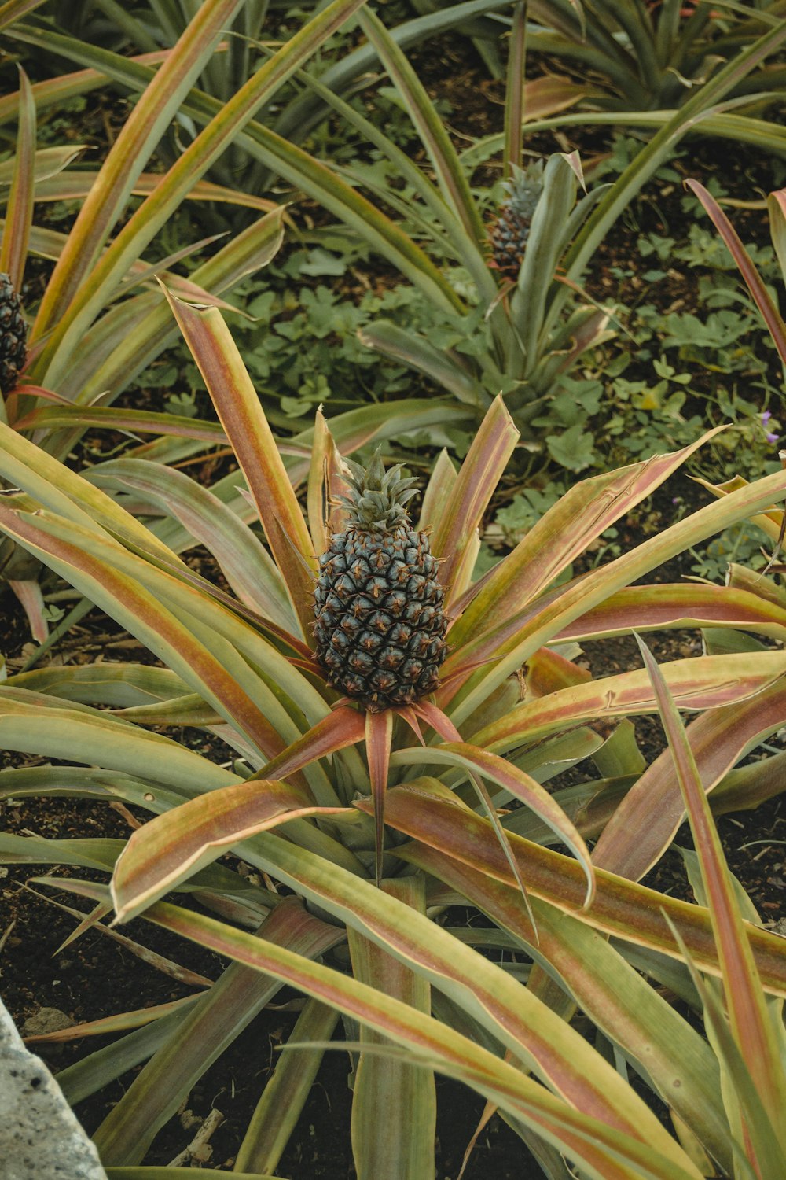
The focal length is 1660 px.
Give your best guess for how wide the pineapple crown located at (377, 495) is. 0.07m.
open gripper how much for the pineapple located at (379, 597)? 0.10m.
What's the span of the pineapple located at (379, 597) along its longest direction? 0.20m.
